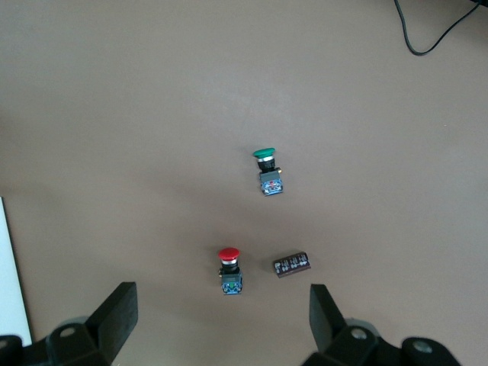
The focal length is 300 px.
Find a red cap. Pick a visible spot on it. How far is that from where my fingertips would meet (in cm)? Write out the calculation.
Where the fingertips would meet: pixel (226, 291), depth ≈ 16.4 cm
Red cap: pixel (227, 255), depth ≈ 52.2 cm
Ahead = object depth − fingertip depth = 52.2 − 16.4 = 35.8 cm
Right of the fingertips ≈ -2.2 cm
Down from the fingertips ≈ 6.6 cm
Straight-line distance = √(ahead² + right² + down²) = √(35.8² + (-2.2)² + 6.6²) = 36.5 cm
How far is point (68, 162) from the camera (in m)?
0.536
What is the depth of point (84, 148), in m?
0.532
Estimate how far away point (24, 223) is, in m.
0.552
